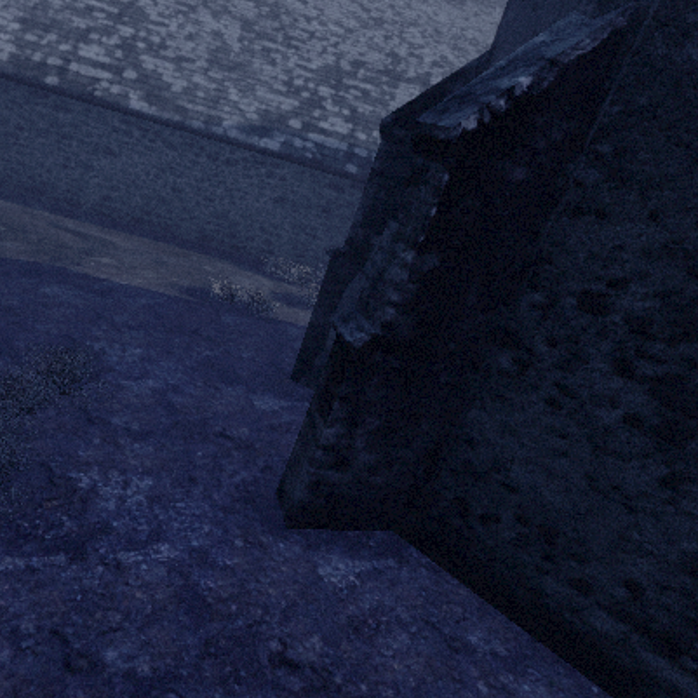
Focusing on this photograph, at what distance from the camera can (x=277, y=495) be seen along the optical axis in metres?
6.26

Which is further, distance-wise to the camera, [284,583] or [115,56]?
[115,56]

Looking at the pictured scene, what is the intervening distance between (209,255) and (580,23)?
11487mm

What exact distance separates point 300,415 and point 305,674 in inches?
172

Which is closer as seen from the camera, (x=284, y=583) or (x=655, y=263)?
(x=655, y=263)

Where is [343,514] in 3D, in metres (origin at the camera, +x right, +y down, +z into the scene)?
(-0.08, 1.84, 6.01)

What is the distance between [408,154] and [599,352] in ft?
13.5

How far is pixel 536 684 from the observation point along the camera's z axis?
16.4ft

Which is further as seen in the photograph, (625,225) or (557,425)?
(557,425)

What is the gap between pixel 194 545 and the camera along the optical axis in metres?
5.13

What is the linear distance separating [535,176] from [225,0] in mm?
15500

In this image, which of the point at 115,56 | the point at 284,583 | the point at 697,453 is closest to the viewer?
the point at 697,453

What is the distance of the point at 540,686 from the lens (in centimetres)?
501

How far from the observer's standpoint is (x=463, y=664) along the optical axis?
4938 millimetres

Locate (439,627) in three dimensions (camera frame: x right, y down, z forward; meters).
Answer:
(0.85, 2.69, 5.25)

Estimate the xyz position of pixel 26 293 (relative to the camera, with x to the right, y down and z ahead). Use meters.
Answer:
(-5.60, -0.95, 9.18)

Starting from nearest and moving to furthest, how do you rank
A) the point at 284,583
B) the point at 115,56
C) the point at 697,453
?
the point at 697,453, the point at 284,583, the point at 115,56

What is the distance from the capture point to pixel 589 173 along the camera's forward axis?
4.96 meters

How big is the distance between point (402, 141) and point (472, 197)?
3364 mm

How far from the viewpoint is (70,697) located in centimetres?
344

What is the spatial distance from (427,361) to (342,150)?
1140cm

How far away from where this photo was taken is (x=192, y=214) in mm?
15516

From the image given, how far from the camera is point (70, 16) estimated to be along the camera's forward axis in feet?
49.2
